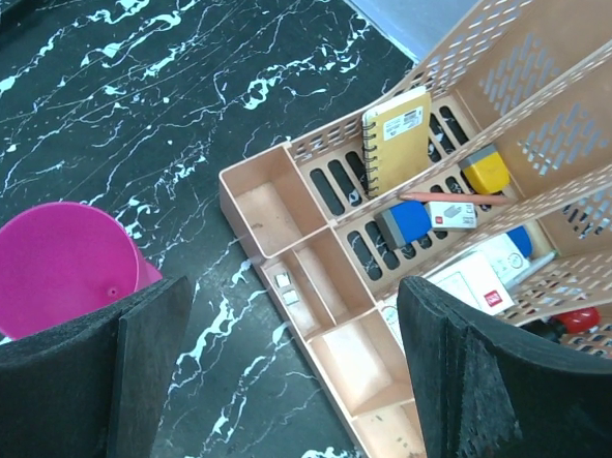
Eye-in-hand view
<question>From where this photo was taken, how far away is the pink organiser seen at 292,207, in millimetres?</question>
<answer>411 millimetres</answer>
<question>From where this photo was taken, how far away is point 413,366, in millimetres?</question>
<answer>129 millimetres</answer>
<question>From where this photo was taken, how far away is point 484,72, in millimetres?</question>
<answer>445 millimetres</answer>
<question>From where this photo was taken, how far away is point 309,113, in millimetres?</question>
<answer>468 millimetres</answer>
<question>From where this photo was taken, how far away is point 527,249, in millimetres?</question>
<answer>449 millimetres</answer>
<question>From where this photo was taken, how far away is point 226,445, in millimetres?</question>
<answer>371 millimetres</answer>
